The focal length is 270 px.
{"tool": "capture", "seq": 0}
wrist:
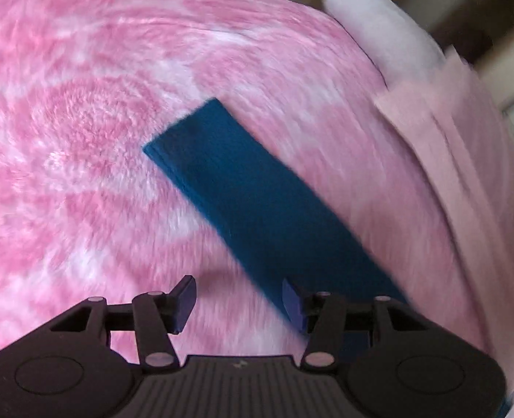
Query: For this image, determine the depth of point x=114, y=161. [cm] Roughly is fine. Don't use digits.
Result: Eighteen centimetres
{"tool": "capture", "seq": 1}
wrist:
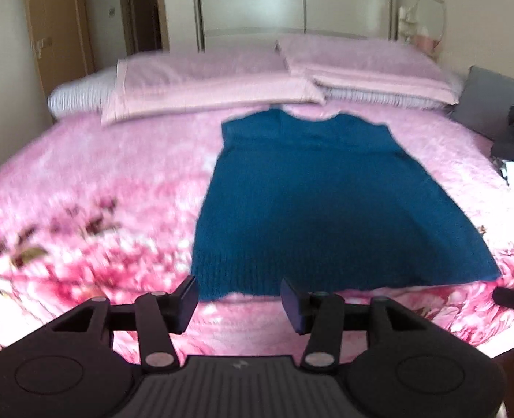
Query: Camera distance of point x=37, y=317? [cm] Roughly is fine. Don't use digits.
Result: Twenty-six centimetres
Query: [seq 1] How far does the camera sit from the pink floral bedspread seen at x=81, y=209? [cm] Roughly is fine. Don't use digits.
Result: Forty-two centimetres
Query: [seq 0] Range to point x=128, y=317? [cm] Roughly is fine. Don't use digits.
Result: Nine centimetres
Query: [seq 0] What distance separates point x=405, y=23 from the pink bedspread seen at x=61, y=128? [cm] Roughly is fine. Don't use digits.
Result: Sixty-three centimetres
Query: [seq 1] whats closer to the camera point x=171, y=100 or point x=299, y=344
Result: Point x=299, y=344
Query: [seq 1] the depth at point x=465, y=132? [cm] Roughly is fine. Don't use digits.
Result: Eighty-two centimetres
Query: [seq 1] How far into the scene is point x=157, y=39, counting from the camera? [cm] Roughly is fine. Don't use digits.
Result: Three hundred ten centimetres
